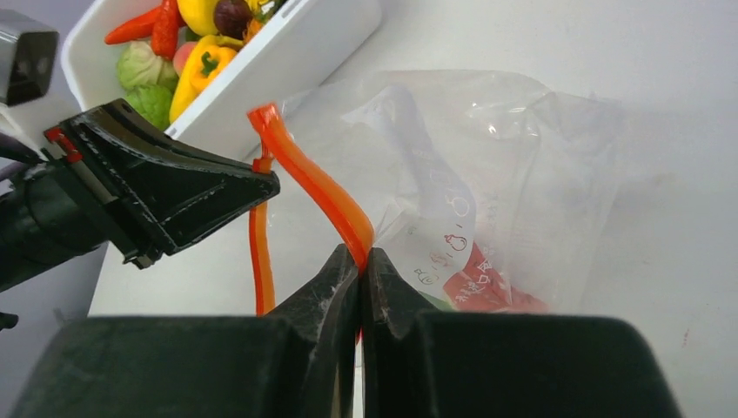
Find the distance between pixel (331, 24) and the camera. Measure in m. 0.441 meters
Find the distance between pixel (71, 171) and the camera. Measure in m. 0.212 meters
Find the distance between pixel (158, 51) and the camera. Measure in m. 0.551 meters
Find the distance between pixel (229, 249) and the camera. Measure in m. 0.544 meters
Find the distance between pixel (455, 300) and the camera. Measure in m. 0.343 meters
